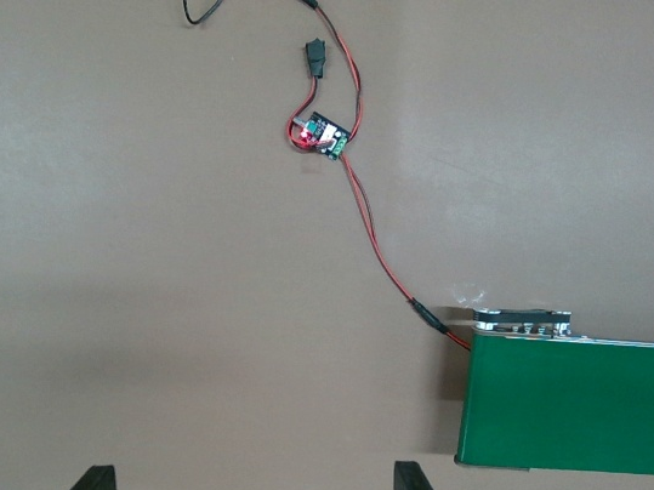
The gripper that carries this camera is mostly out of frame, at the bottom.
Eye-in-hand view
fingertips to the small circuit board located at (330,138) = 17.2in
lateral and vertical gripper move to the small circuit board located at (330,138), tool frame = right: 2.3in / up: 8.1in
